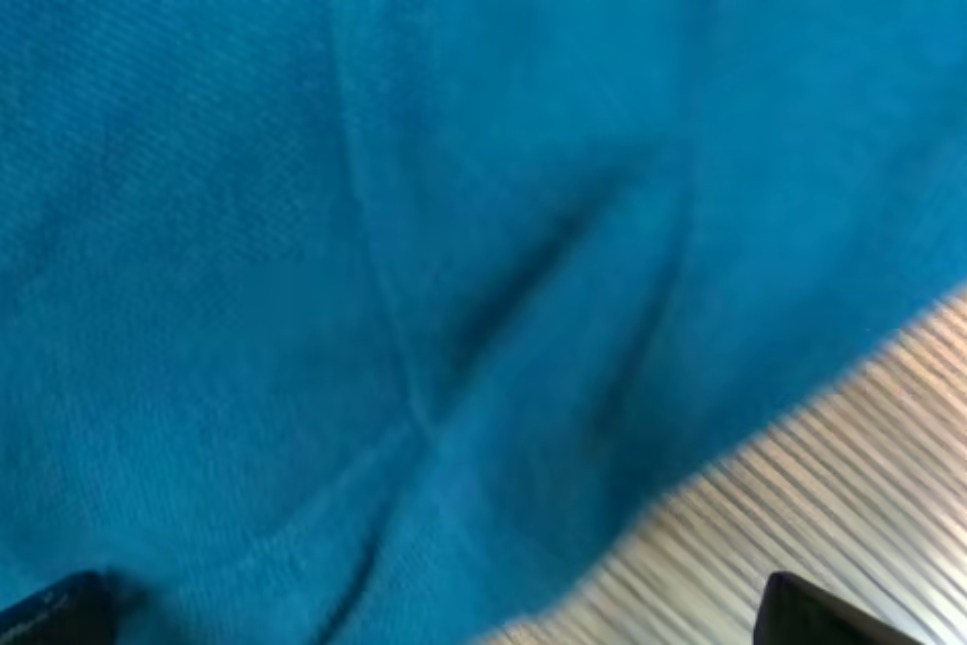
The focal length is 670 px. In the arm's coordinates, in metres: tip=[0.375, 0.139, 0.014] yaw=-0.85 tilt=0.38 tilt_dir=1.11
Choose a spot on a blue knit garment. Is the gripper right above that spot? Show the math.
Blue knit garment: at (300, 290)
Spot straight below the gripper: (452, 553)
Error right in the image ≈ -0.026 m
Error up in the image ≈ 0.046 m
Image right, in the arm's axes = (cos(yaw), sin(yaw)) = (cos(-0.85), sin(-0.85)) = (0.660, -0.751)
Image up, in the arm's axes = (-sin(yaw), cos(yaw)) = (0.751, 0.660)
Move = error right · image right + error up · image up = -0.026 · (0.660, -0.751) + 0.046 · (0.751, 0.660) = (0.017, 0.050) m
Target = tip + move = (0.375, 0.139) + (0.017, 0.050) = (0.392, 0.189) m
Distance to move = √(0.017² + 0.050²) = 0.053 m
Lined up (within 0.02 m)? 0.053 ≥ 0.02, so no
